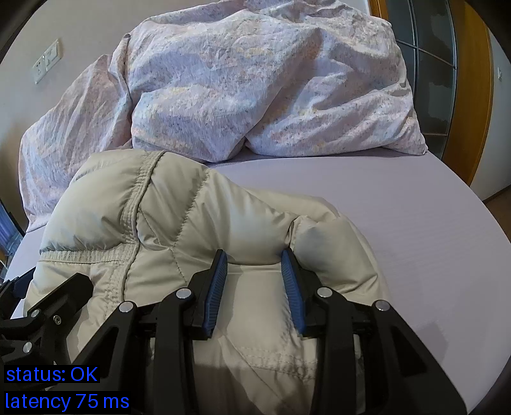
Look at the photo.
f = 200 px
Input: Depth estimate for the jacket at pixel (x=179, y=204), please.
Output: ~112 millimetres
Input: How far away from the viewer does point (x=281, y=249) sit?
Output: ~112 millimetres
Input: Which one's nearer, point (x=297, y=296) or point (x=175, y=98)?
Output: point (x=297, y=296)
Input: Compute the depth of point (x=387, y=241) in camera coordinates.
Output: ~164 millimetres
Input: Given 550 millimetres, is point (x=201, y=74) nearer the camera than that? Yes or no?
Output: yes
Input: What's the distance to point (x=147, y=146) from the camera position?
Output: ~278 millimetres
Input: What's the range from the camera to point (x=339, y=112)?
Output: ~253 millimetres
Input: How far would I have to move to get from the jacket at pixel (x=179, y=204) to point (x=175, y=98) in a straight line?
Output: ~238 millimetres
